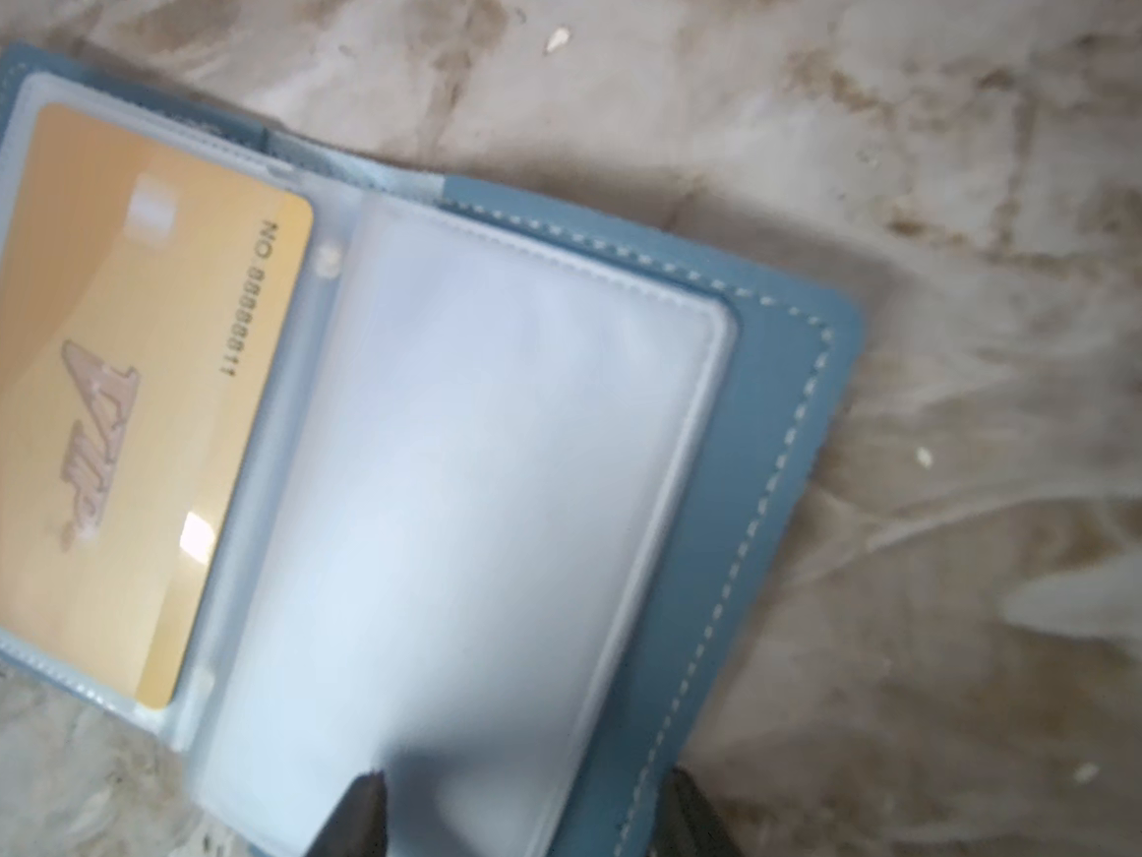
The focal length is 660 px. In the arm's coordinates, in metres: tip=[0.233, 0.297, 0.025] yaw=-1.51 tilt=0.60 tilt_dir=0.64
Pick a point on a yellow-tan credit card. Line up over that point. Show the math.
Yellow-tan credit card: pixel (152, 248)
Spot straight below the gripper: (514, 810)
Gap right in the image ≈ -0.061 m
Gap up in the image ≈ 0.079 m
Image right, in the arm's axes = (cos(yaw), sin(yaw)) = (cos(-1.51), sin(-1.51)) = (0.061, -0.998)
Image up, in the arm's axes = (-sin(yaw), cos(yaw)) = (0.998, 0.061)
Move = gap right × image right + gap up × image up = -0.061 × (0.061, -0.998) + 0.079 × (0.998, 0.061) = (0.075, 0.066) m
Target = tip + move = (0.233, 0.297) + (0.075, 0.066) = (0.308, 0.363) m
Length of the move = √(0.075² + 0.066²) = 0.100 m
Lined up to begin with (within 0.02 m)? 0.100 ≥ 0.02, so no
